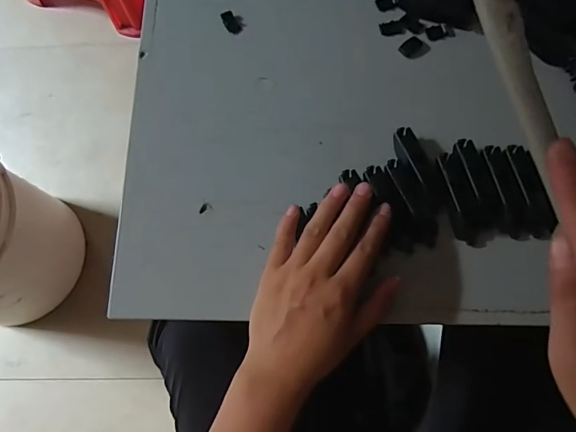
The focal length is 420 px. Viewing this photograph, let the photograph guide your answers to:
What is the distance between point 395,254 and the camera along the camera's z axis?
340 millimetres

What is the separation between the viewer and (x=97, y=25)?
3.502ft

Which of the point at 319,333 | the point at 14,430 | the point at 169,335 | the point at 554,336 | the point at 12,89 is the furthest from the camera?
the point at 12,89

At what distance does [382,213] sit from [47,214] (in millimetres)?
772

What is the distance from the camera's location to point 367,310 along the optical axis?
0.302 metres

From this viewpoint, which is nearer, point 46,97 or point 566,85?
point 566,85

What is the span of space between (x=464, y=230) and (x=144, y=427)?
77.0 cm

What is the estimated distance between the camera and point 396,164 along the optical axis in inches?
13.77

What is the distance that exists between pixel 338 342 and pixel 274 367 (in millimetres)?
48

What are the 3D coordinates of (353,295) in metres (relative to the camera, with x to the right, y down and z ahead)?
(0.045, 0.055, 0.289)

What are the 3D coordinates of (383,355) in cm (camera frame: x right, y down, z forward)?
(14.5, 21.3, 63.9)

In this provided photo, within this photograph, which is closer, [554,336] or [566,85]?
[554,336]

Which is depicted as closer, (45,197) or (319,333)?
(319,333)

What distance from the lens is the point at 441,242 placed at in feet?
1.120

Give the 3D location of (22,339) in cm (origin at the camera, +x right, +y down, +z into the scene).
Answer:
(-55.4, 25.8, 86.1)

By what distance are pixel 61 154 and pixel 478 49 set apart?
2.979ft

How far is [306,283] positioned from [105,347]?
0.737 metres

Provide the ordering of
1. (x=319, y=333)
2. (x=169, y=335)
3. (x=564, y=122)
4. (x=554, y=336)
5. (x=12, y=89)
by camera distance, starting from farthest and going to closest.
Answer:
(x=12, y=89) > (x=169, y=335) > (x=564, y=122) > (x=319, y=333) > (x=554, y=336)

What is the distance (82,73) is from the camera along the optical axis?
1021 millimetres

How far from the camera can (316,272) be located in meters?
0.291

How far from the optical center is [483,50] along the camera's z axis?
1.274ft

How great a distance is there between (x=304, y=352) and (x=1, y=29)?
1.194 m

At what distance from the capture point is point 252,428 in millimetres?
283
